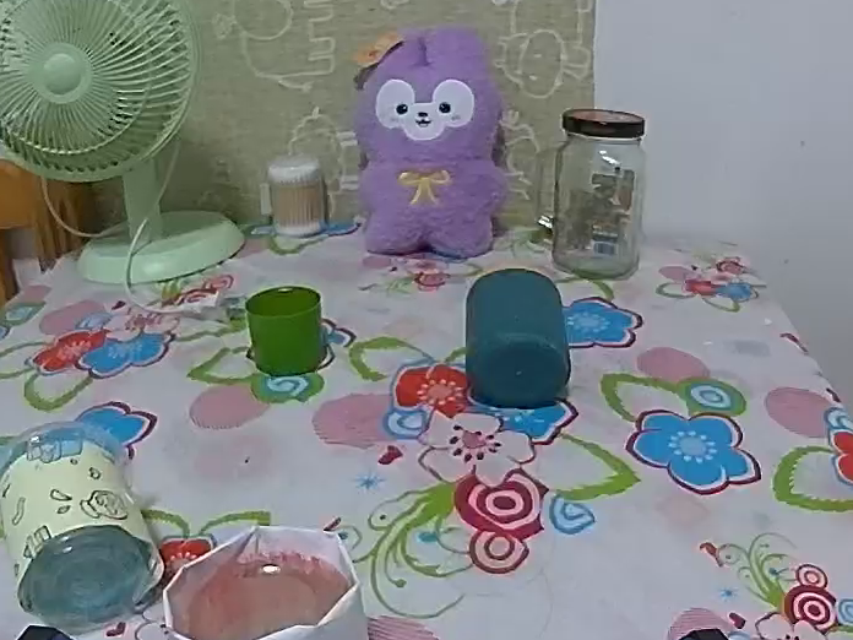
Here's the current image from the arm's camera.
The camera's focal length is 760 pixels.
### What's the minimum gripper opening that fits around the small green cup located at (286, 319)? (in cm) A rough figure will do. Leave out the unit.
5

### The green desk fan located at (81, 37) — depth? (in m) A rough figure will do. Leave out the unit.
0.52

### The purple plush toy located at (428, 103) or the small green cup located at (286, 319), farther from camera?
purple plush toy

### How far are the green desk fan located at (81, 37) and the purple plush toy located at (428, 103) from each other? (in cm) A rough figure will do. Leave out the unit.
31

